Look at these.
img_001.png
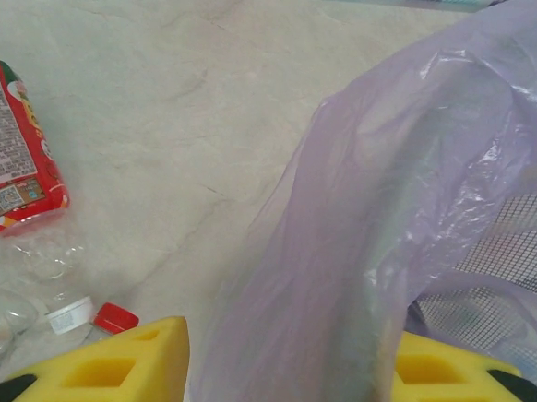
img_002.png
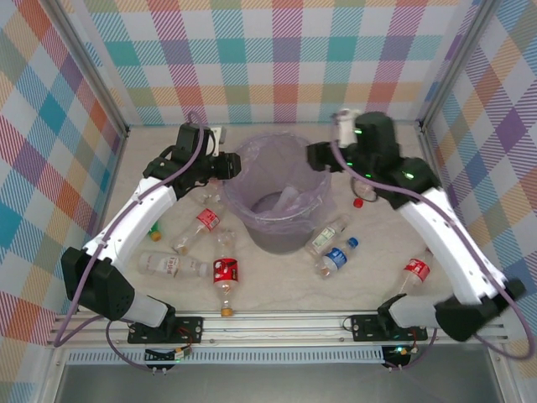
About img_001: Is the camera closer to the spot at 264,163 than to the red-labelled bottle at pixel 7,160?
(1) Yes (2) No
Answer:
(2) No
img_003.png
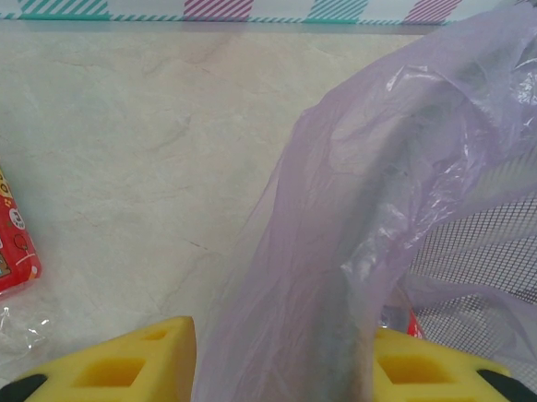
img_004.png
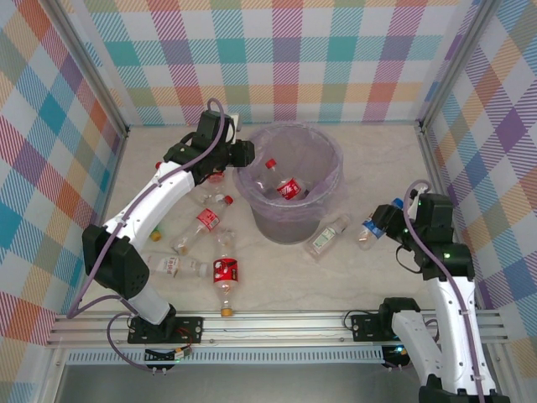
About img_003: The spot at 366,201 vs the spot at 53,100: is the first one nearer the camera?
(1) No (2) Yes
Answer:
(2) Yes
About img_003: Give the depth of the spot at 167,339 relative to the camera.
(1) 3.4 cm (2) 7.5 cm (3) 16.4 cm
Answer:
(2) 7.5 cm
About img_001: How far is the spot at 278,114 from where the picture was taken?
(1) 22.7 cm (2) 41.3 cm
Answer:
(2) 41.3 cm
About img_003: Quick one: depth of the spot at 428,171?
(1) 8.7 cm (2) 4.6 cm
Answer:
(1) 8.7 cm
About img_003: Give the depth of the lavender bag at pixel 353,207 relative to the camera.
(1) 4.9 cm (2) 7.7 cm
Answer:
(2) 7.7 cm
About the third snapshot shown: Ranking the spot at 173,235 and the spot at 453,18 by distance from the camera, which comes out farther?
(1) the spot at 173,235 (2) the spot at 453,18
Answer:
(2) the spot at 453,18
